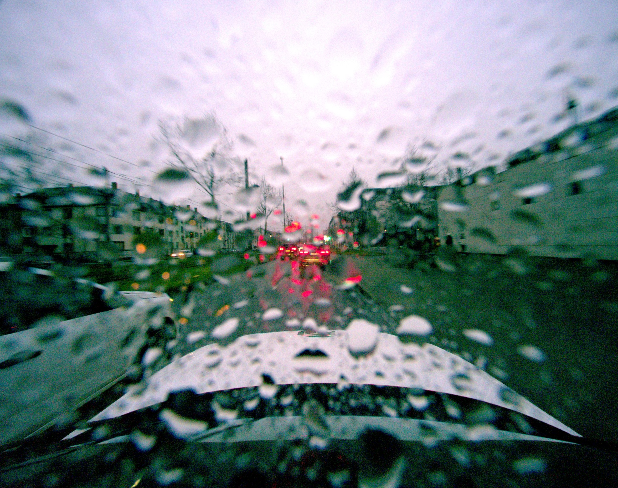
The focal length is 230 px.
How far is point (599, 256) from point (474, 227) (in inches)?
321

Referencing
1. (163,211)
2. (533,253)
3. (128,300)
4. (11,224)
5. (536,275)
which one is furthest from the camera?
(11,224)

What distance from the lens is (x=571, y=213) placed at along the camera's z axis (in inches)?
441

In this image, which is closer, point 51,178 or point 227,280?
point 227,280

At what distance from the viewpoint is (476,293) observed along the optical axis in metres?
5.94

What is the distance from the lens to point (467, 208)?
18.8 m

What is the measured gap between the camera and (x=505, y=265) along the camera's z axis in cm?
1045

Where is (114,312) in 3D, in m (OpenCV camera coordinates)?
(-1.95, 0.68, 2.27)

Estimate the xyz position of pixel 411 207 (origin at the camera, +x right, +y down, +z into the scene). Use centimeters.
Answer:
(1328, -470, 3125)

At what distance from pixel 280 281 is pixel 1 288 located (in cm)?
795

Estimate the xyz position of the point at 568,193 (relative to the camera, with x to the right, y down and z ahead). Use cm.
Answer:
(1247, -236, 1131)

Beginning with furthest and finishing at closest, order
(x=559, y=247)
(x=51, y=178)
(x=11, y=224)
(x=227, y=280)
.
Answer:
(x=11, y=224) > (x=51, y=178) > (x=559, y=247) > (x=227, y=280)

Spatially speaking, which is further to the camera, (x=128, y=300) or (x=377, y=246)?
(x=377, y=246)

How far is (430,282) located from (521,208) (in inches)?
437

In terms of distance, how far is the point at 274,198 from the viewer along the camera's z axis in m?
26.4

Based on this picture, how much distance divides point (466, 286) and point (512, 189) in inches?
470

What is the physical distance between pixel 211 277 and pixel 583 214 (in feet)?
56.6

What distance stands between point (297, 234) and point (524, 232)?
44.4ft

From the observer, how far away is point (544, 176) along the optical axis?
1237 centimetres

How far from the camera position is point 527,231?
44.6 ft

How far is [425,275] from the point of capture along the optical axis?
9.32m

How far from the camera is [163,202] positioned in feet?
88.3

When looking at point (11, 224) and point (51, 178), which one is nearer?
point (51, 178)
